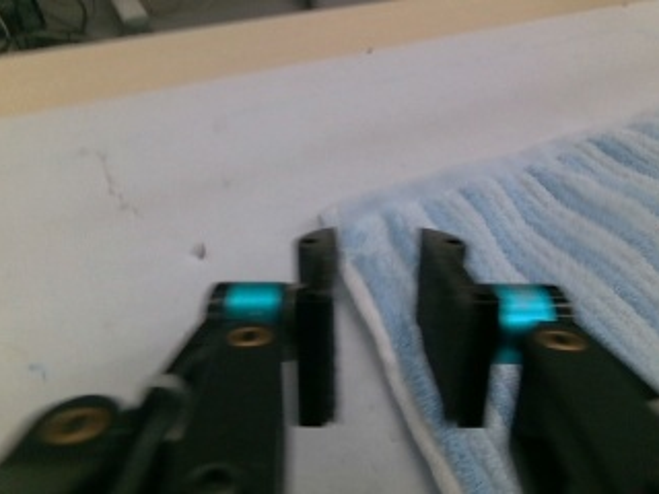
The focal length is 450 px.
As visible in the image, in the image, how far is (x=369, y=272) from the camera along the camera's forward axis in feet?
0.528

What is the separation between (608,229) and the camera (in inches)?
7.29

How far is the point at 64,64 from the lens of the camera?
210 millimetres

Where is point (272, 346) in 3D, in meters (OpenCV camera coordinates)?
(-0.008, 0.015, 0.067)

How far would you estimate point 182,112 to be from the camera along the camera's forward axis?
19.8cm

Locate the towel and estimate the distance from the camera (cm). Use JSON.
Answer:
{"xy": [618, 206], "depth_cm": 19.3}

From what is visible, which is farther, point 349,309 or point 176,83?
point 176,83

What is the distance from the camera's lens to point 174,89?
20.6cm

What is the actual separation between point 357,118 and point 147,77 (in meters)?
0.101

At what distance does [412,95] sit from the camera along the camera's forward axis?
0.221 m

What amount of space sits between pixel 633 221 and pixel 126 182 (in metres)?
0.210

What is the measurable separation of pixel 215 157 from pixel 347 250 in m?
0.068

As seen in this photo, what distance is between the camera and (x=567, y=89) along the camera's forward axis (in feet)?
0.784

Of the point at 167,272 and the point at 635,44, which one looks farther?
the point at 635,44

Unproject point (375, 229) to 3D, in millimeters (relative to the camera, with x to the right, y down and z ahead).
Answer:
(18, -7, 172)

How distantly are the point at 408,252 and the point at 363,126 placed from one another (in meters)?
0.069

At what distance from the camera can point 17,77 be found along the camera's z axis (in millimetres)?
201
